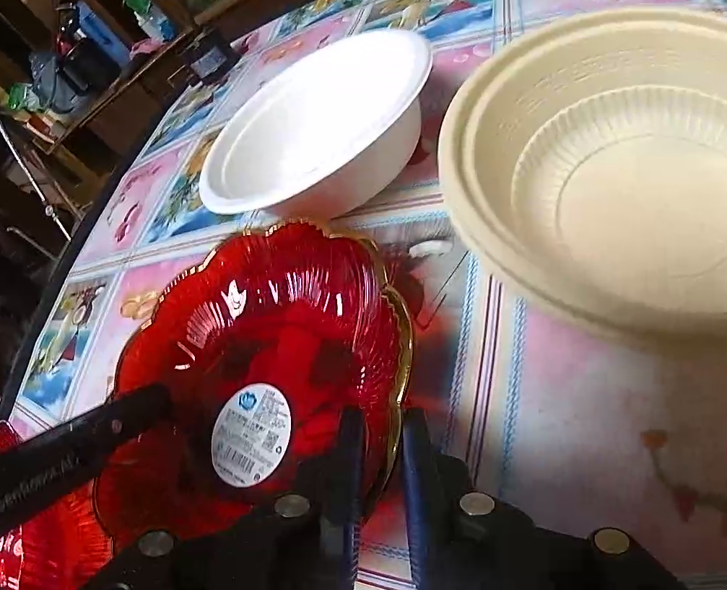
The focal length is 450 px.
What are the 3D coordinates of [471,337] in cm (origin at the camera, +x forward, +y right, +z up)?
(14.9, 3.7, -1.5)

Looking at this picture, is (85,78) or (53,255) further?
(53,255)

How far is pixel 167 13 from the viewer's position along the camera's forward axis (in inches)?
45.16

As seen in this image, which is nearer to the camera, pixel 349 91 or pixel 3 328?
pixel 349 91

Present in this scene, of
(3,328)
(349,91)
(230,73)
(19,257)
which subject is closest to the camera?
(349,91)

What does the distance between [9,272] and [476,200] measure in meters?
3.881

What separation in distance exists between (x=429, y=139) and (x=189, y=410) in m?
0.177

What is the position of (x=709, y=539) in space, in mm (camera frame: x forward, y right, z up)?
(79, 93, -66)

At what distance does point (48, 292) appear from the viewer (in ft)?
1.377

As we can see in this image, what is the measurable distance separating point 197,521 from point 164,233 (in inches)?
8.97

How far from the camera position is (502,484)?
0.390 feet

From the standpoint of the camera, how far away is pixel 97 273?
14.04 inches

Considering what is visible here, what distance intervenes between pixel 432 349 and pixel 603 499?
7.8 cm

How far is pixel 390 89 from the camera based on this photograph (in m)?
0.211

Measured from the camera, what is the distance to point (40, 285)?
2944 millimetres

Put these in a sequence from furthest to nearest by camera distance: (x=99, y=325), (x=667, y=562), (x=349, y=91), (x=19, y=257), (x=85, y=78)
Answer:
(x=19, y=257)
(x=85, y=78)
(x=99, y=325)
(x=349, y=91)
(x=667, y=562)

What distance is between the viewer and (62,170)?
1.874m

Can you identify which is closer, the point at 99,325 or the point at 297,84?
the point at 297,84

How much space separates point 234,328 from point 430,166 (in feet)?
0.394

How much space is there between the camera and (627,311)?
3.14 inches

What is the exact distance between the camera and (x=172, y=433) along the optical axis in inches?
7.18

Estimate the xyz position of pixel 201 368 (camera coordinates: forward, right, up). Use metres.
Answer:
(0.200, -0.077, -0.035)

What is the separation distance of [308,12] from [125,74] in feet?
3.936
